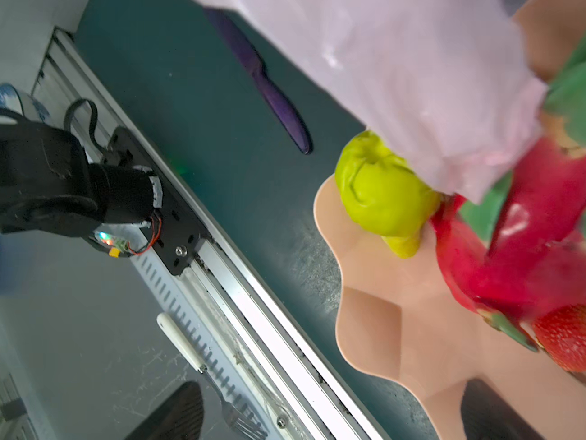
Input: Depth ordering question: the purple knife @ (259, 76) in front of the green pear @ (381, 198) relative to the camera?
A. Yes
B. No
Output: B. No
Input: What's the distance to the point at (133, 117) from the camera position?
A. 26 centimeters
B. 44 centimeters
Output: B. 44 centimeters
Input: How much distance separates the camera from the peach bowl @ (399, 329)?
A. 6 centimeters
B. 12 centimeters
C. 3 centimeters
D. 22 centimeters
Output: D. 22 centimeters
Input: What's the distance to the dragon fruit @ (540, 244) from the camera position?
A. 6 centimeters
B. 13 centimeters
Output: B. 13 centimeters
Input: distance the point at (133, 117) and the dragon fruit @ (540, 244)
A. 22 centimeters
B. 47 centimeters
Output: B. 47 centimeters
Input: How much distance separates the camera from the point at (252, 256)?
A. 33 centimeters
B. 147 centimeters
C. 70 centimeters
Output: A. 33 centimeters
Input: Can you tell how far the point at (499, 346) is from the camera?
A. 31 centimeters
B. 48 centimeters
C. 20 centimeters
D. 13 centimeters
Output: C. 20 centimeters
